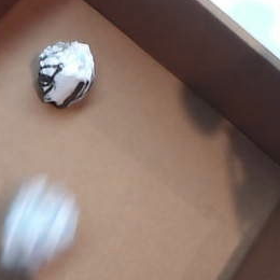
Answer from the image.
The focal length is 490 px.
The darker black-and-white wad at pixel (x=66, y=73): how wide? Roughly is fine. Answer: 3 cm
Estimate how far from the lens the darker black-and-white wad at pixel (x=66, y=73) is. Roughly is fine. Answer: 23 cm
